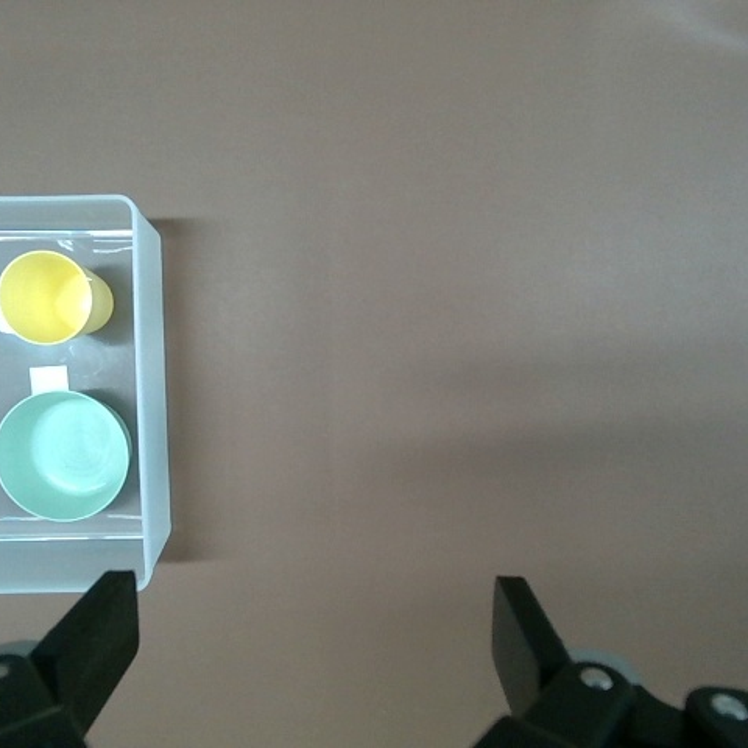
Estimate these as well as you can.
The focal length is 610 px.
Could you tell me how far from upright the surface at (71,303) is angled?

72°.

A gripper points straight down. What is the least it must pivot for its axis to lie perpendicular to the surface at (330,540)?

0°.

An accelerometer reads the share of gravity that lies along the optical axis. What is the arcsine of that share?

85°.

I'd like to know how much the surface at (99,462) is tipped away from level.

5°.

